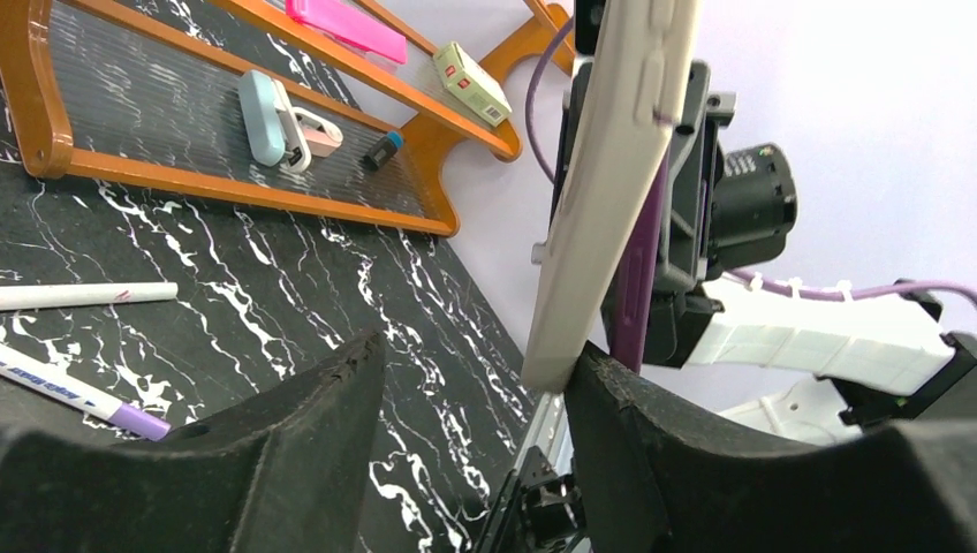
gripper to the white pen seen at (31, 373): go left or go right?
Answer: left
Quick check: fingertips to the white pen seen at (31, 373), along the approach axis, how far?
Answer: approx. 4.4 centimetres
